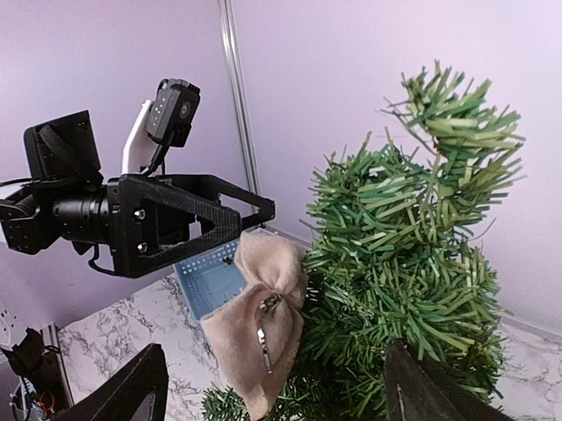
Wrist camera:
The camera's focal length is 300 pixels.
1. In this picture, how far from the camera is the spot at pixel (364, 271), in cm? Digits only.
13
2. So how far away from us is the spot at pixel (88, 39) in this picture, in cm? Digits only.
56
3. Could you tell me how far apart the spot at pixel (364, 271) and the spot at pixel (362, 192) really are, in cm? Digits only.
4
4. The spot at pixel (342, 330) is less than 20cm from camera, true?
Yes
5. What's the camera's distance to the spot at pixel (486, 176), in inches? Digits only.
3
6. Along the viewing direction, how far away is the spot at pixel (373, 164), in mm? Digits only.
119
